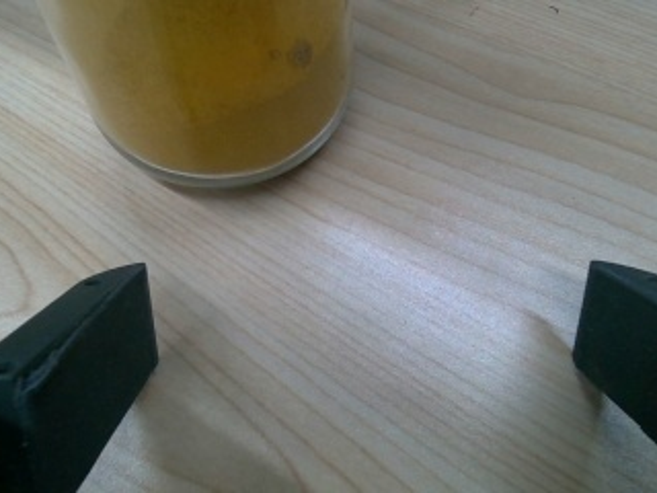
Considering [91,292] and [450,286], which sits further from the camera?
[450,286]

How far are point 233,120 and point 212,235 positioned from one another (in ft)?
0.089

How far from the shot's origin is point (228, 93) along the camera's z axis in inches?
3.25

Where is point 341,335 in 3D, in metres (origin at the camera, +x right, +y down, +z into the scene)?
(0.003, 0.018, 0.091)

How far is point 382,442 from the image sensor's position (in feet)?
0.270

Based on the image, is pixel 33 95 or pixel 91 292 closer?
pixel 91 292

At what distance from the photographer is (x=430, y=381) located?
8.7 centimetres

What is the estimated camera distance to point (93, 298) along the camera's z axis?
0.066 m

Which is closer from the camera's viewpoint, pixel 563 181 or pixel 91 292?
pixel 91 292

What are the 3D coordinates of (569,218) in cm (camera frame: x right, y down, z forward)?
(5.6, -0.6, 10.4)

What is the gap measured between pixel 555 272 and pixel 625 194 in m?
0.030

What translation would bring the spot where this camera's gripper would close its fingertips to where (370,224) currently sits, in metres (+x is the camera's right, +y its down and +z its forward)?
(0.003, -0.011, -0.010)

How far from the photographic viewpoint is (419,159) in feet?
0.366

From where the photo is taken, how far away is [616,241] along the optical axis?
10.2 cm

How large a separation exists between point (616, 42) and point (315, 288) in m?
0.118

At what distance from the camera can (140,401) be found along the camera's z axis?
85 mm

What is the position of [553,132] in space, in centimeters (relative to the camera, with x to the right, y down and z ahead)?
(5.8, -3.0, 11.6)

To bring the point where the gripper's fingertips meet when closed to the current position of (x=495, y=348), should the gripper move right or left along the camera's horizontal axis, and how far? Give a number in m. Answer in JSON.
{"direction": "right", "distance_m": 0.027}

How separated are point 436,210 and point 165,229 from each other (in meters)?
0.063

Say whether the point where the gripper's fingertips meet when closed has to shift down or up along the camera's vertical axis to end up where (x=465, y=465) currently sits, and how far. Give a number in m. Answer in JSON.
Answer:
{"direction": "down", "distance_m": 0.033}

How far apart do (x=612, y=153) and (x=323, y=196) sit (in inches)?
2.93

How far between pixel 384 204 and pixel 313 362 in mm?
40

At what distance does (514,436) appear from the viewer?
83 mm

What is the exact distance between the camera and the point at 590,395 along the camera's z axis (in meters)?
0.087

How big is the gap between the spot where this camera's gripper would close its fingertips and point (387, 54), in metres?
0.064
